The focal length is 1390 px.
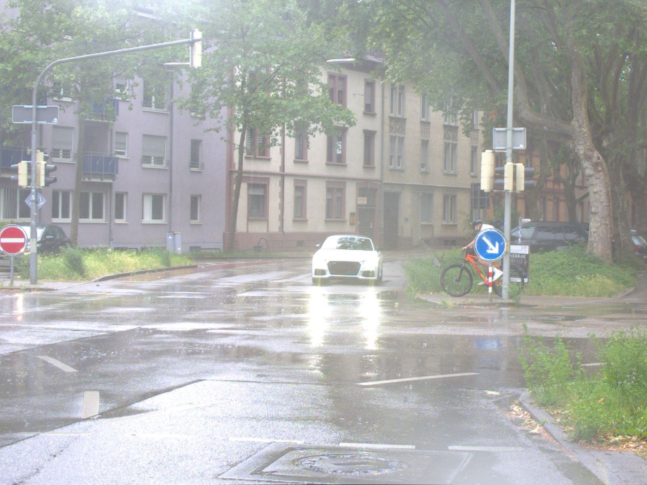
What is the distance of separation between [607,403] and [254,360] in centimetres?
510

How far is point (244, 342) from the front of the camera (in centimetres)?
1590

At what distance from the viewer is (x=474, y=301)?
91.0ft

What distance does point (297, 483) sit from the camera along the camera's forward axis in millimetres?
7932

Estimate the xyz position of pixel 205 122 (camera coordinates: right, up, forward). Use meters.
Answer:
(-6.02, 6.05, 70.41)

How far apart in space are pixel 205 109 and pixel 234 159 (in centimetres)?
347

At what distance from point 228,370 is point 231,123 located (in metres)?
59.5

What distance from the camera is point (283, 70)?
65.3 meters

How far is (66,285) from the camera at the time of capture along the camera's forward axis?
98.7ft

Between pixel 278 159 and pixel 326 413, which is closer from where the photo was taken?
pixel 326 413

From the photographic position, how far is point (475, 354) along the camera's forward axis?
2758 cm

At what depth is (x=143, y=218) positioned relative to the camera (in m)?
66.5

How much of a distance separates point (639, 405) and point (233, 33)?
56.6m

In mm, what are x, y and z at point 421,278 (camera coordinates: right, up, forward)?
(2338, -856, 32895)

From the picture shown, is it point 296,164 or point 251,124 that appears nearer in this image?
point 251,124

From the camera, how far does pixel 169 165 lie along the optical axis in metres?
68.0

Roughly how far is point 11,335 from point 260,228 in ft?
147

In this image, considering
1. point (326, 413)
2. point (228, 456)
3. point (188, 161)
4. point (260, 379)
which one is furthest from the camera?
point (188, 161)

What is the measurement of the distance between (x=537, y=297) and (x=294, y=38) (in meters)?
36.2

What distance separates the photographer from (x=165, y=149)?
224 feet

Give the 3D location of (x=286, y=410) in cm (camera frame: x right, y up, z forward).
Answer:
(-29, -129, 1068)

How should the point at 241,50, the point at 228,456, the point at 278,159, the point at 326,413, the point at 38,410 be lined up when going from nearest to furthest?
the point at 228,456
the point at 326,413
the point at 38,410
the point at 241,50
the point at 278,159

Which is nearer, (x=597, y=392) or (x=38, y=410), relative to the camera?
(x=597, y=392)
